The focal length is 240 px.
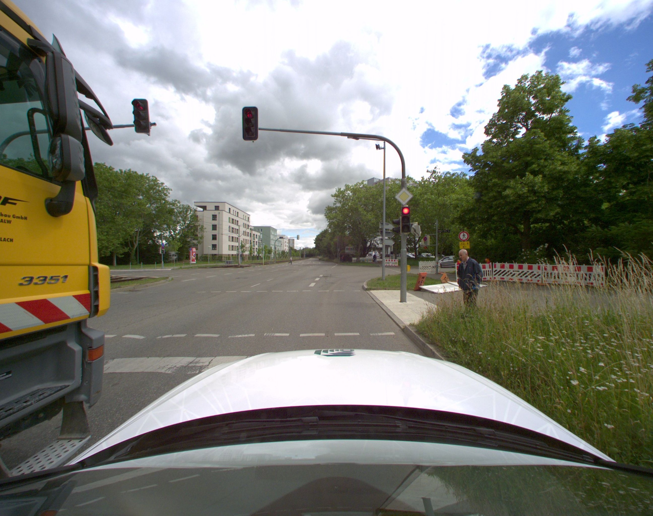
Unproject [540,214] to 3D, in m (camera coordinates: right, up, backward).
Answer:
(10.43, 2.06, -12.17)

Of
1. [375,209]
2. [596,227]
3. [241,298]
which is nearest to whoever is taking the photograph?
[241,298]

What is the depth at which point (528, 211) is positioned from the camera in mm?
15216

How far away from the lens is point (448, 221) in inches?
670

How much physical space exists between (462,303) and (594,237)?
13989 millimetres

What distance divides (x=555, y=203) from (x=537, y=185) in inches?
68.6

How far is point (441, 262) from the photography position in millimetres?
32514

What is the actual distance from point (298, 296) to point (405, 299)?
13.1ft

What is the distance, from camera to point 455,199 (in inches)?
760

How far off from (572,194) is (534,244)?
3693mm

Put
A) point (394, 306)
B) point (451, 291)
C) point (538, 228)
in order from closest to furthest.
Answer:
point (451, 291)
point (394, 306)
point (538, 228)

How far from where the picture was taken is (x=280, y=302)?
27.6 feet

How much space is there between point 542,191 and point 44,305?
1658 cm

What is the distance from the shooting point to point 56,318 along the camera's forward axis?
4.72 ft

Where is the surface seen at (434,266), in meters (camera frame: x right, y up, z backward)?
(8.68, -0.80, -20.53)

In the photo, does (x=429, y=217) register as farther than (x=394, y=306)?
Yes

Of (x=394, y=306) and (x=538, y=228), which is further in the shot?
(x=538, y=228)

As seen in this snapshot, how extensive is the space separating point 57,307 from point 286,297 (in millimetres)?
7843

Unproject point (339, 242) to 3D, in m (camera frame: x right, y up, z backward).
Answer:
(2.13, 3.43, -59.18)

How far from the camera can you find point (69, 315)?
1535 millimetres

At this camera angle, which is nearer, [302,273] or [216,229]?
[302,273]

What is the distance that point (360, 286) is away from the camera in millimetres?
12606

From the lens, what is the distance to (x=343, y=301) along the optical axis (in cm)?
847
